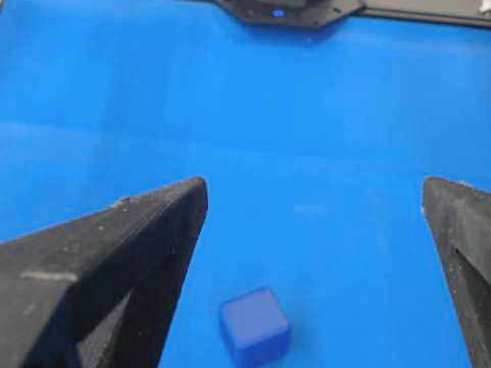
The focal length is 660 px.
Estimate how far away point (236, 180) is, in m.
0.596
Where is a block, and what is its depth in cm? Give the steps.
Location: (253, 325)
Edge pixels: (241, 296), (269, 361)
Size in pixels = √((269 - 241)² + (361 - 296)²) = 71 px
Actual size ≈ 5.2 cm
Distance from the camera = focal length × actual size / size in pixels = 660 × 5.2 / 71 = 48.3 cm
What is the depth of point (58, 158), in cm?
59.0
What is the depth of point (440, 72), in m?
0.742
